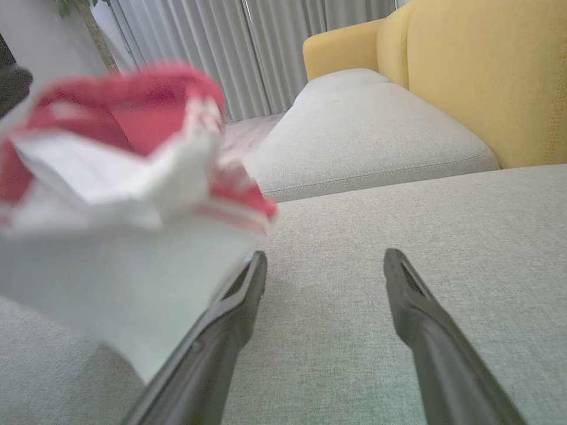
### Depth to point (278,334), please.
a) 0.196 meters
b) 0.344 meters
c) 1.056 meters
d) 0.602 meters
a

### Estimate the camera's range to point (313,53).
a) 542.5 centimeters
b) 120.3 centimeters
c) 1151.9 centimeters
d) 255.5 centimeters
d

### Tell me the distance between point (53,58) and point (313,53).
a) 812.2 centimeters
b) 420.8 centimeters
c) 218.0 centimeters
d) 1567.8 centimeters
c

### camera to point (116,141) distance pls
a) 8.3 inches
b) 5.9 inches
a

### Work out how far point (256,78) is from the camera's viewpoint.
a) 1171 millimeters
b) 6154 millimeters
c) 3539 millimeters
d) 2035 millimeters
c

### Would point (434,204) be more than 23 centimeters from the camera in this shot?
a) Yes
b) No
a

